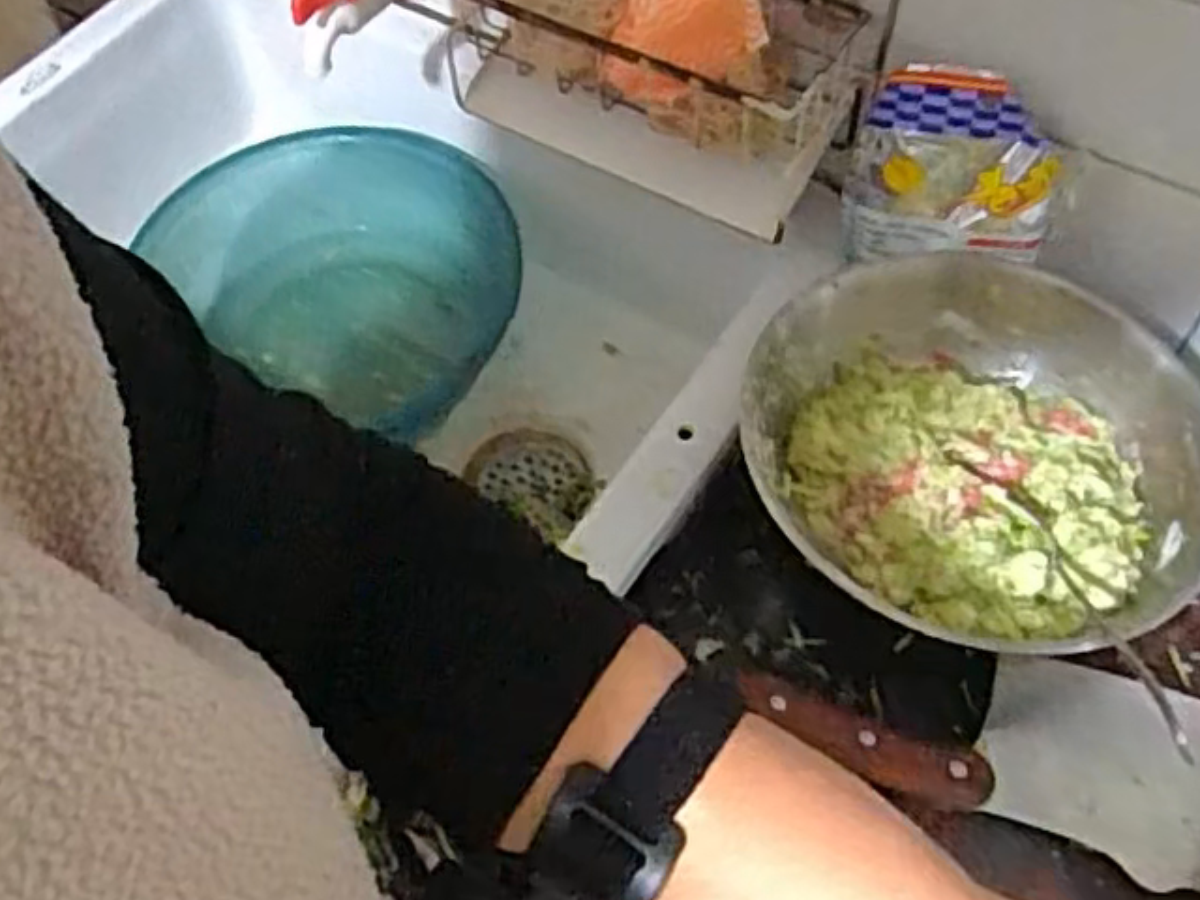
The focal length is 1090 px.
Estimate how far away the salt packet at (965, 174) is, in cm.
58.3
